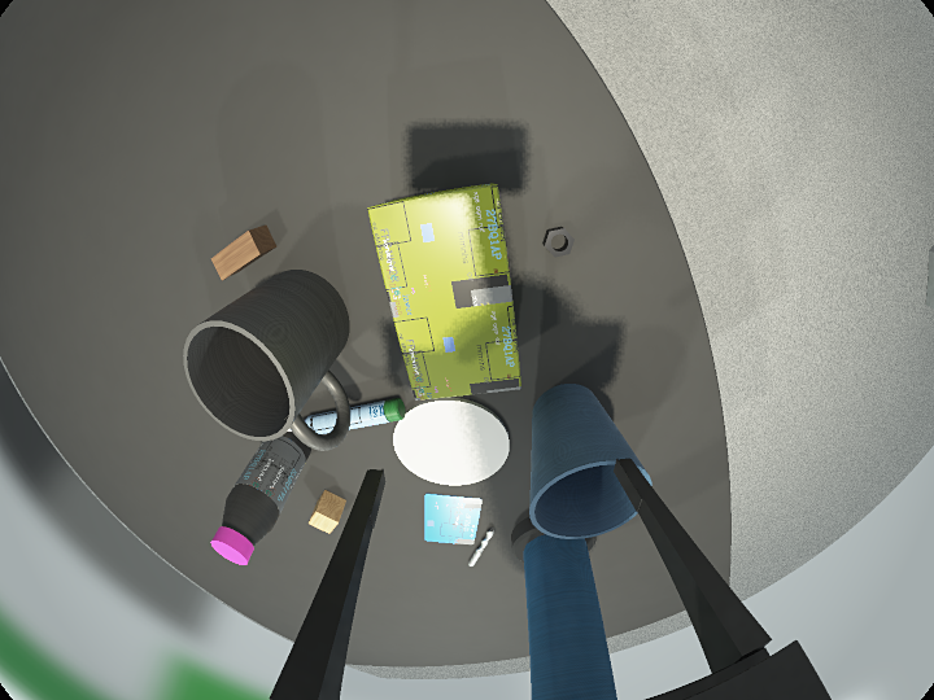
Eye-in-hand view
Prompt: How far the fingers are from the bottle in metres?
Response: 0.187 m

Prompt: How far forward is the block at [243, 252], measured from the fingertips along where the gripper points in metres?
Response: 0.082 m

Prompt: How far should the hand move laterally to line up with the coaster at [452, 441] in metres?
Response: Left by 0.025 m

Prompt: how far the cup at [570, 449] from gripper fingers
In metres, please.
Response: 0.053 m

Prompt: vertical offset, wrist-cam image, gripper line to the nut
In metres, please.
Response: Up by 0.092 m

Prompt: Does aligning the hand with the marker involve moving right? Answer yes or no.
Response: No

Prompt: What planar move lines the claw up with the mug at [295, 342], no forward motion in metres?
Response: Left by 0.102 m, up by 0.049 m

